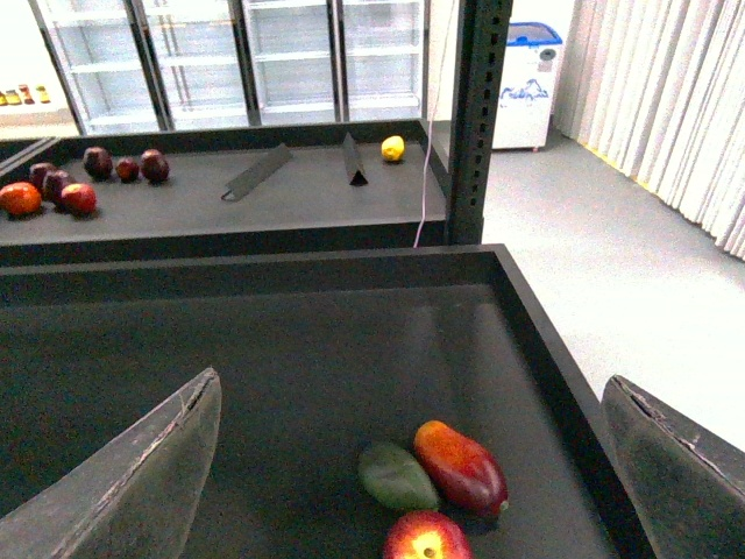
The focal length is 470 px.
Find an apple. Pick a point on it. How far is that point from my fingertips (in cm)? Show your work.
Where the fingertips would meet: at (409, 389), depth ~ 10.0 cm
Apple: at (427, 537), depth ~ 40.7 cm
Forward = object depth - fingertip depth = 40.7 - 10.0 = 30.7 cm
Right of the fingertips ~ 4.1 cm
Down from the fingertips ~ 20.1 cm
Distance = sqrt(forward**2 + right**2 + down**2) = sqrt(30.7**2 + 4.1**2 + 20.1**2) = 36.9 cm
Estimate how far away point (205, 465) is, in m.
0.092
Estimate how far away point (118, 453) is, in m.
0.073
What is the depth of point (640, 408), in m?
0.087
